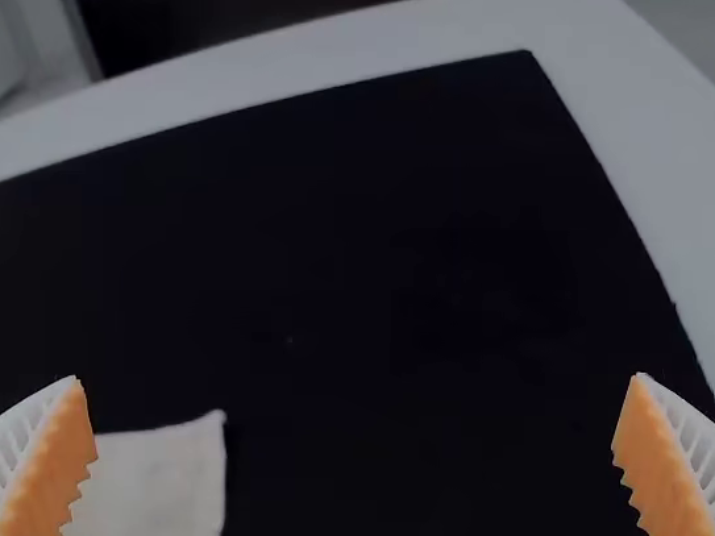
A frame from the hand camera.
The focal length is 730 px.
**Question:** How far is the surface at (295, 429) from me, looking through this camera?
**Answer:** Estimated at 425 mm.

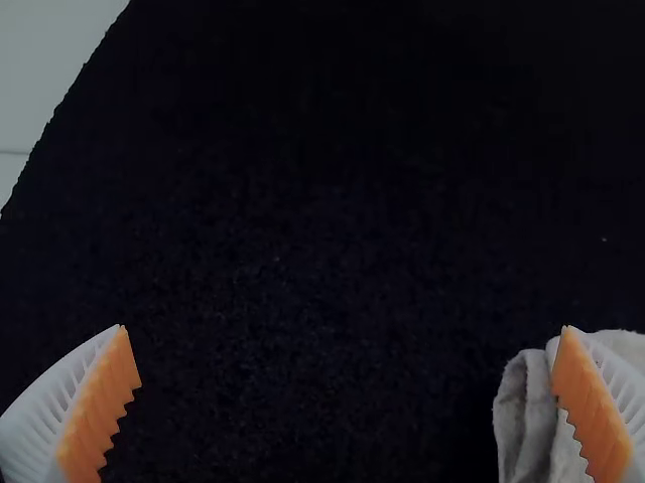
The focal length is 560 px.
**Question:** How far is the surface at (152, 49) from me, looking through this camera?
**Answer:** Estimated at 312 mm.

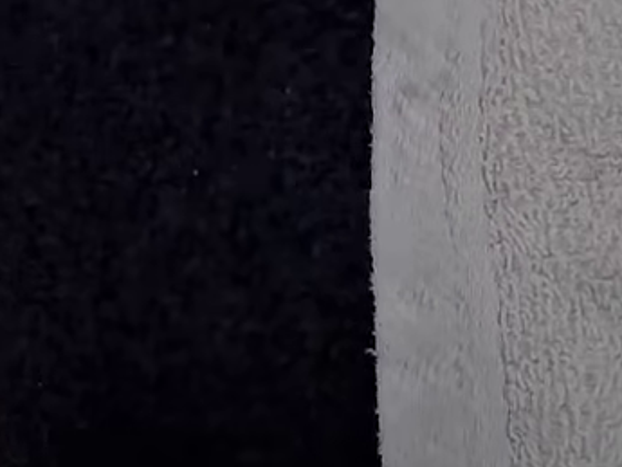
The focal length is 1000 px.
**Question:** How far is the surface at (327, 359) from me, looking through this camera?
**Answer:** Estimated at 147 mm.

